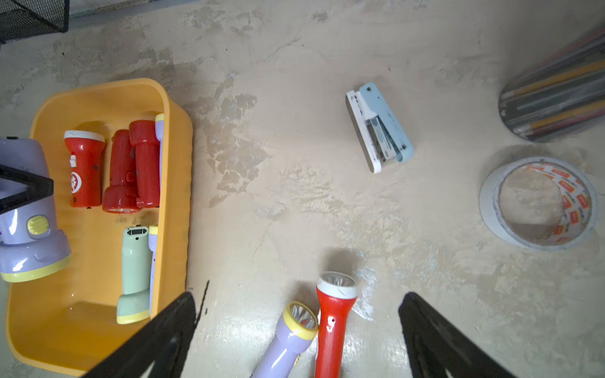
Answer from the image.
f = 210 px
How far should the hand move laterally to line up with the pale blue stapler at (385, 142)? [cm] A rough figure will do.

10 centimetres to the right

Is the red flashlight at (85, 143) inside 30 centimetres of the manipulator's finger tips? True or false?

false

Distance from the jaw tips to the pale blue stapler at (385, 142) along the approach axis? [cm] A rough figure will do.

19 centimetres

